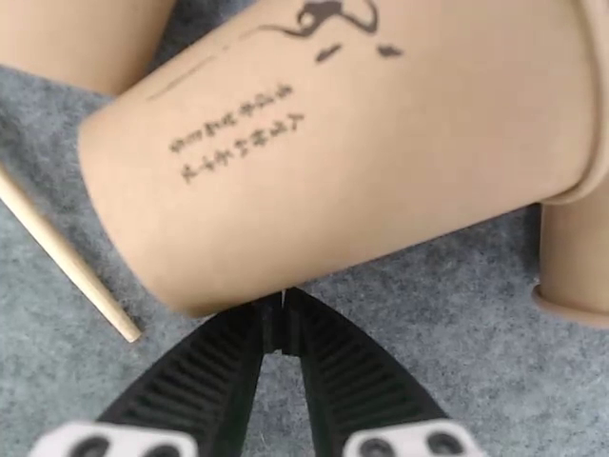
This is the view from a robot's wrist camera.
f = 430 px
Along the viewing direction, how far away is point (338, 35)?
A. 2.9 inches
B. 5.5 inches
A.
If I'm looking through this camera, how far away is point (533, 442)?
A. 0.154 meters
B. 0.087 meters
A.
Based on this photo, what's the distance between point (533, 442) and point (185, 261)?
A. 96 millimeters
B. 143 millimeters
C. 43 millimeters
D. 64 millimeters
B.
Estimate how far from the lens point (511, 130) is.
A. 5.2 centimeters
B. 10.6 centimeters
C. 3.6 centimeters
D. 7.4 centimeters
D.
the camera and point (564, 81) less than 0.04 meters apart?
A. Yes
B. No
B.
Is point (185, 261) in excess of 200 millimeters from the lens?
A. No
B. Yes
A.
